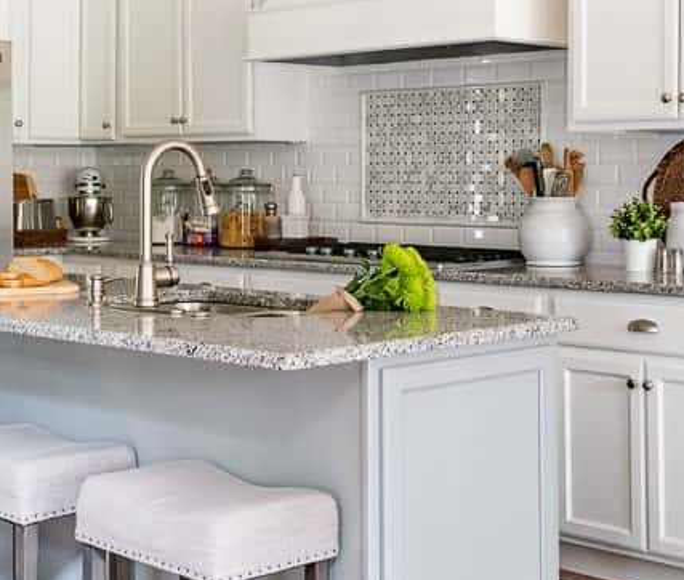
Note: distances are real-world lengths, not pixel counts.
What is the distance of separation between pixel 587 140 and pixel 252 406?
7.34 feet

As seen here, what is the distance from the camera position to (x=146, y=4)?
589 cm

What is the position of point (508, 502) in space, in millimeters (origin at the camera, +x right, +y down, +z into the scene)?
(349, 443, 2917)

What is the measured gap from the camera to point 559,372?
4.13 m

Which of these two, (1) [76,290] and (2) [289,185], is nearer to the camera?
(1) [76,290]

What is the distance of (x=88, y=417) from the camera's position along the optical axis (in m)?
3.35

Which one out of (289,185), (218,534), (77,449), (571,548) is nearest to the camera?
(218,534)

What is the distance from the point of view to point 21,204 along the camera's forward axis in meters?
6.09

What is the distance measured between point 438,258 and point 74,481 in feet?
7.26

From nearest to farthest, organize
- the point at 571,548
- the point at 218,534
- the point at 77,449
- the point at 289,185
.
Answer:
the point at 218,534
the point at 77,449
the point at 571,548
the point at 289,185

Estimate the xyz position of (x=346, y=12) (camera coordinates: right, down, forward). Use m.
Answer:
(0.02, -0.99, 4.84)

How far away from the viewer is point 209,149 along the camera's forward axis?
6.26 m

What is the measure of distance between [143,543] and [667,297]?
182cm

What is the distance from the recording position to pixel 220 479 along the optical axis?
9.17 feet

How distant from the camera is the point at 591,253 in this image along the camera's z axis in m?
4.71

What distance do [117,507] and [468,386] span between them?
73 centimetres

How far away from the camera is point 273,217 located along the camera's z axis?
19.0 ft

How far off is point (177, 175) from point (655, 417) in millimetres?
3047

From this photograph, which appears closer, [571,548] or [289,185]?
[571,548]

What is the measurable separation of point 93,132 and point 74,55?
1.19 feet

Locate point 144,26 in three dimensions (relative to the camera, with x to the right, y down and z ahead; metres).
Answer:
(-0.85, -1.14, 5.91)

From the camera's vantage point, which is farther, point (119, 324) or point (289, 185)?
point (289, 185)

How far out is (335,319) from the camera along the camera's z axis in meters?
2.95
